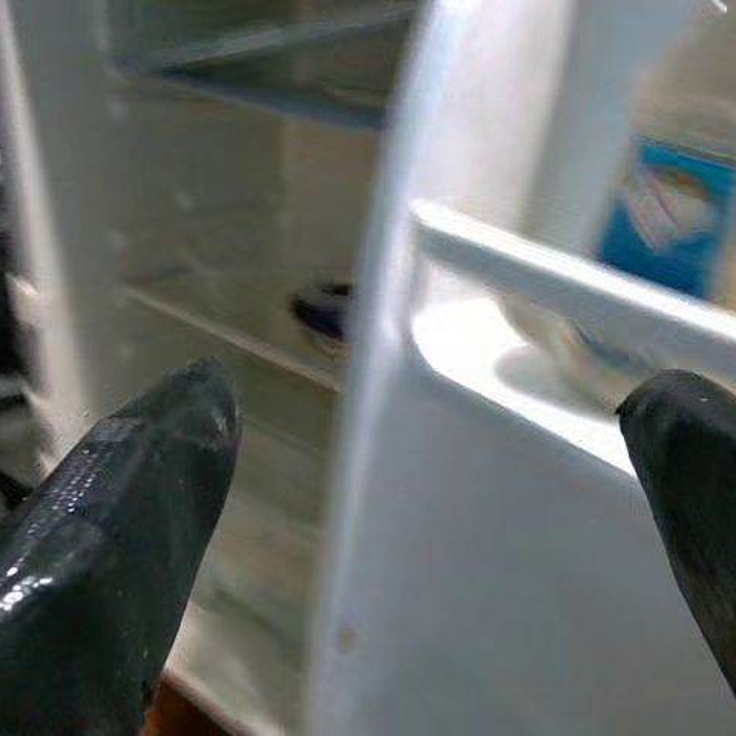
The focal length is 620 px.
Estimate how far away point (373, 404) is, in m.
0.221
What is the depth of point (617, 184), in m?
0.181
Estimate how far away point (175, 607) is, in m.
0.080
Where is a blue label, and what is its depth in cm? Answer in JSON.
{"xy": [664, 238], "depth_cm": 17.1}
